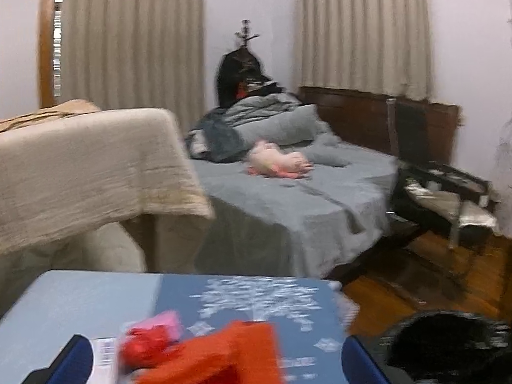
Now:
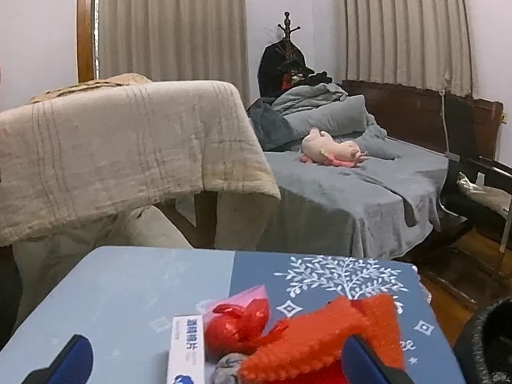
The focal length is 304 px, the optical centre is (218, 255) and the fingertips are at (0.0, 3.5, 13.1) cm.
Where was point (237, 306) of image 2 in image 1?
[144, 331]
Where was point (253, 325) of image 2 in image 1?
[153, 347]
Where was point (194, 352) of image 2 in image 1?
[107, 368]
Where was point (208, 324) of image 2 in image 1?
[122, 345]
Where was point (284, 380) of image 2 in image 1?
out of view
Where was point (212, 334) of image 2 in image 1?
[125, 353]
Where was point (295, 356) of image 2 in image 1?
[172, 374]
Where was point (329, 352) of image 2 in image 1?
[199, 373]
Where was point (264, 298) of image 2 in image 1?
[166, 323]
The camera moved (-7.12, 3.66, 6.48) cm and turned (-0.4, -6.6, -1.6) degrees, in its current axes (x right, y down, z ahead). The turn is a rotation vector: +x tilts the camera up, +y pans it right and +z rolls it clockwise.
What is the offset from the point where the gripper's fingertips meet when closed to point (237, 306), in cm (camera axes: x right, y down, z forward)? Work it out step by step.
In image 1: (144, 331)
Lens distortion: small
Without the rotation = (144, 331) rotated by (0.4, 6.6, 1.6) degrees = (178, 326)
Shift in x = 178 - 237 = -59 px
Pixels from centre = 178 - 218 = -40 px
Depth = (focal length × move right - pixels from centre × move ahead) / shift = (304 × (-7.12) - (-40) × 6.48) / (-59) = (-2164.48 - (-259.2)) / (-59) = -1905.28 / (-59) = 32.3 cm
Right of the camera = (x - centre x) × depth / focal length = (237 - 218) × 32.3 / 304 = 2.0 cm
Down from the camera = (y - centre y) × depth / focal length = (306 - 255) × 32.3 / 304 = 5.4 cm
Offset = (right, down, depth) - fingertips = (2.0, 5.4, 32.3) - (0.0, 3.5, 13.1) = (2.0, 1.9, 19.2) cm
Would closing now pinch that exact spot? no
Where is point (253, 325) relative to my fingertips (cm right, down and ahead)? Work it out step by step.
In image 1: (153, 347)
Lens distortion: small
Without the rotation = (153, 347) rotated by (0.4, 6.6, 1.6) degrees = (187, 342)
Shift in x = 187 - 253 = -66 px
Pixels from centre = 187 - 218 = -31 px
Depth = (focal length × move right - pixels from centre × move ahead) / shift = (304 × (-7.12) - (-31) × 6.48) / (-66) = (-2164.48 - (-200.88)) / (-66) = -1963.6 / (-66) = 29.8 cm
Right of the camera = (x - centre x) × depth / focal length = (253 - 218) × 29.8 / 304 = 3.4 cm
Down from the camera = (y - centre y) × depth / focal length = (325 - 255) × 29.8 / 304 = 6.9 cm
Offset = (right, down, depth) - fingertips = (3.4, 6.9, 29.8) - (0.0, 3.5, 13.1) = (3.4, 3.4, 16.7) cm
Would closing now pinch that exact spot? no
